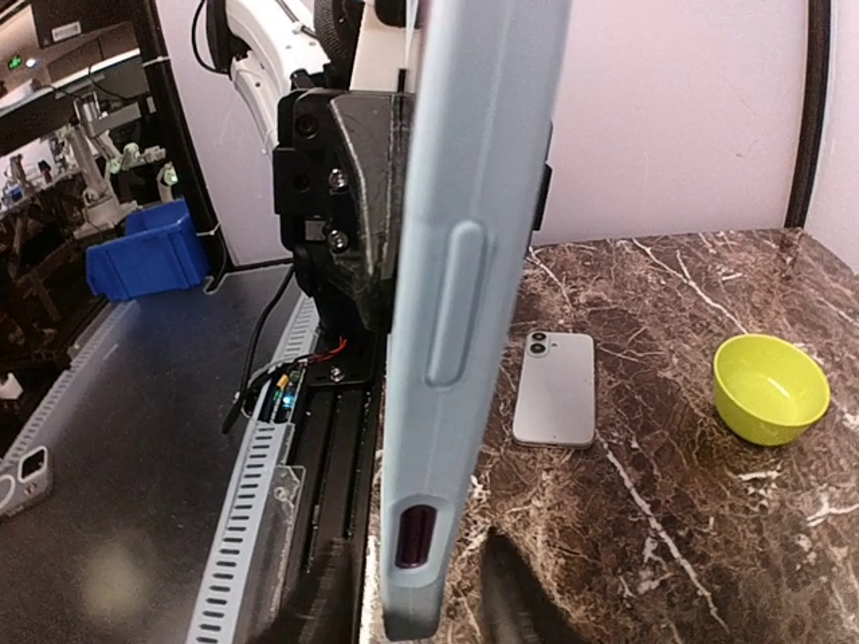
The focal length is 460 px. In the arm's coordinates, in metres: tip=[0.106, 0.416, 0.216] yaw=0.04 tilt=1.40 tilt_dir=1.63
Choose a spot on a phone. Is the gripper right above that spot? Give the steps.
Phone: at (556, 403)
Spot straight below the gripper: below the image
Gap right in the image ≈ 0.097 m
Gap up in the image ≈ 0.230 m
Image right, in the arm's axes = (cos(yaw), sin(yaw)) = (cos(0.04), sin(0.04)) = (0.999, 0.040)
Image up, in the arm's axes = (-sin(yaw), cos(yaw)) = (-0.040, 0.999)
Move = gap right · image right + gap up · image up = 0.097 · (0.999, 0.040) + 0.230 · (-0.040, 0.999) = (0.088, 0.234) m
New position = tip + move = (0.106, 0.416) + (0.088, 0.234) = (0.194, 0.650) m
Distance to move = √(0.088² + 0.234²) = 0.250 m
Lined up (within 0.02 m)? 0.250 ≥ 0.02, so no
